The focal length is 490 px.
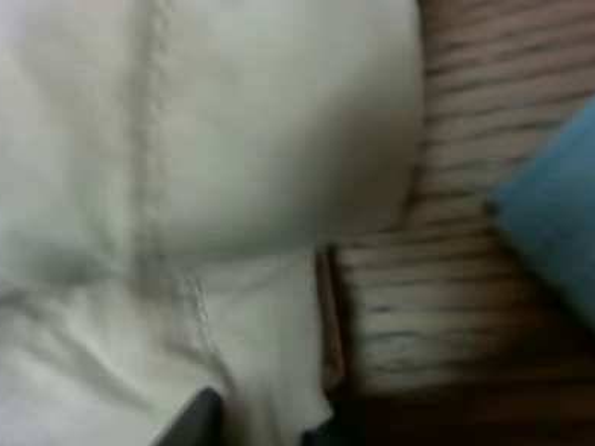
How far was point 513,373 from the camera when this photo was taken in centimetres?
8.9

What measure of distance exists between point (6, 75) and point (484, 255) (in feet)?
0.41

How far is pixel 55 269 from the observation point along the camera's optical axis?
4.46 inches

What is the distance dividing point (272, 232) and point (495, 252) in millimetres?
42

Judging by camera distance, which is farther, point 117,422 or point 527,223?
point 117,422

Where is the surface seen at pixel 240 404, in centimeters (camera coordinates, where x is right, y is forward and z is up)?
(-1.2, 9.7, -3.6)

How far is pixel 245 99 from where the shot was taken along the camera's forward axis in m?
0.10

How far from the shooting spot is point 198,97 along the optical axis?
0.355 ft

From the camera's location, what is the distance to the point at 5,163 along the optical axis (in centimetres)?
12.2

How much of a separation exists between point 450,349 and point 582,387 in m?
0.02

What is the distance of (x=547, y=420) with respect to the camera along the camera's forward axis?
0.09m

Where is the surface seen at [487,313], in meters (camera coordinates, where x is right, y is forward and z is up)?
(0.034, 0.091, -0.016)

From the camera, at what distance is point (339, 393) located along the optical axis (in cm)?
9.7

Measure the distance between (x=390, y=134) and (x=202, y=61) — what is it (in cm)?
4.5

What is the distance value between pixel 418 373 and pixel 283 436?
1.13 inches

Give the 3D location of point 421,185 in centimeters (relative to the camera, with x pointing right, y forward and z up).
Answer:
(2.4, 9.7, 0.7)

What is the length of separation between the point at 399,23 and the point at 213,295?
0.07m

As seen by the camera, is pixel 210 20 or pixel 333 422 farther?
pixel 210 20

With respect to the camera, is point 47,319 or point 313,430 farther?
point 47,319

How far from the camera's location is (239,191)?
0.10m

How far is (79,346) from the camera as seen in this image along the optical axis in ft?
0.36
